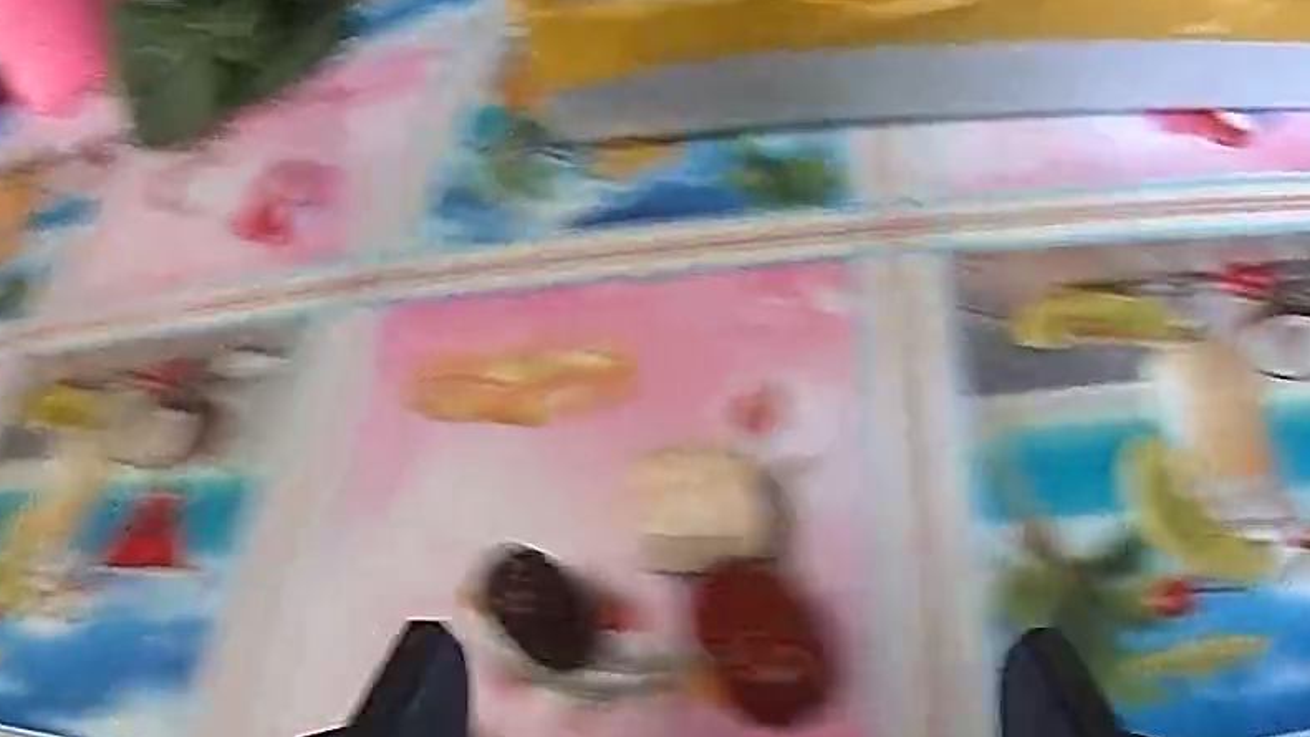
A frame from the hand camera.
The estimated distance from the red date at (765, 640) to the dark date at (539, 606) is 1.8 inches.
A gripper closing on the red date at (765, 640) needs an opening of about 0.8 inches.
A ruler laid along the red date at (765, 640) would read about 1.2 inches.
The yellow-rimmed box has a depth from the camera of 10.1 inches.
The camera is separated from the dark date at (539, 606) by 7.4 inches.
